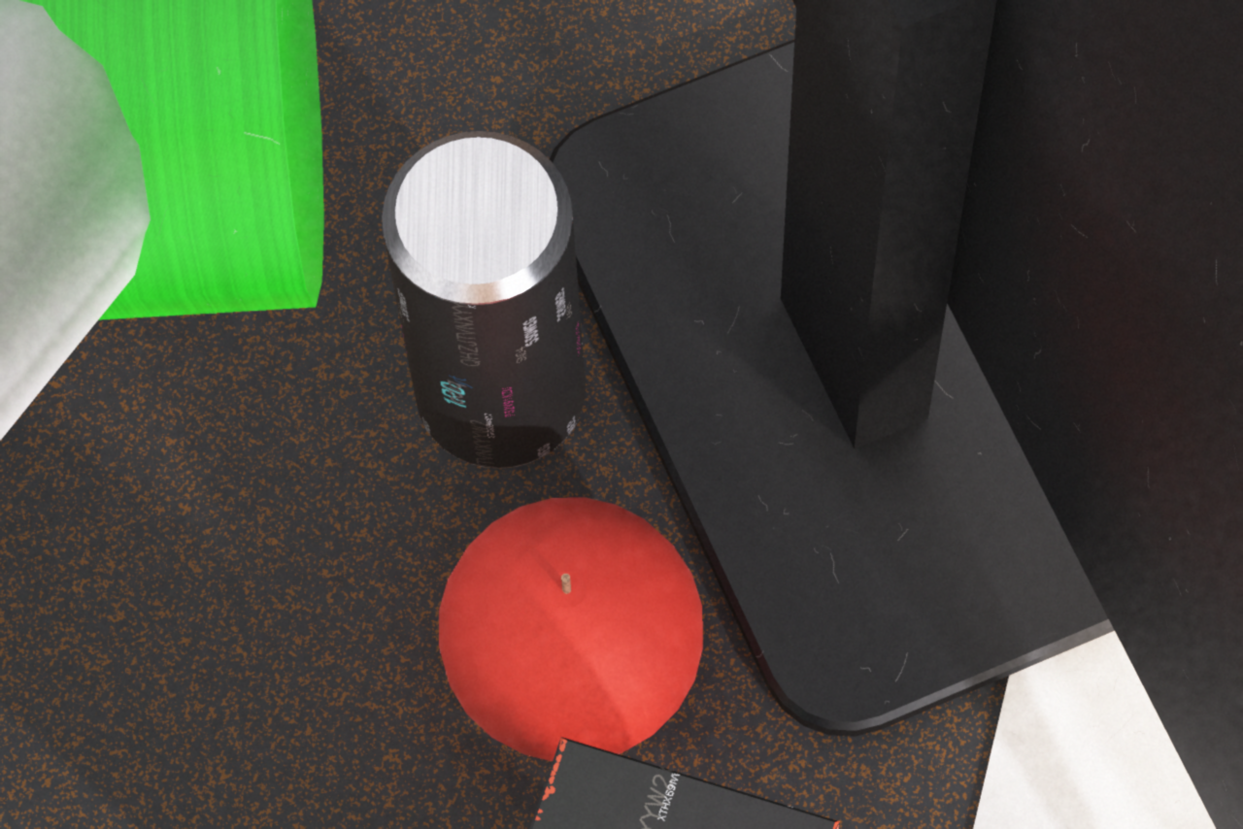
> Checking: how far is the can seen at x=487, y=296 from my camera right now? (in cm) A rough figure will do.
Maybe 97 cm.
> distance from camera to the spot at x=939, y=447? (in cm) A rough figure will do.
107 cm.
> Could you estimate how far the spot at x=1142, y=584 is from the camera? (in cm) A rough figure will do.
92 cm or so.
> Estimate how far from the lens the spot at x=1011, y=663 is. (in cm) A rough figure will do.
It's 105 cm away.
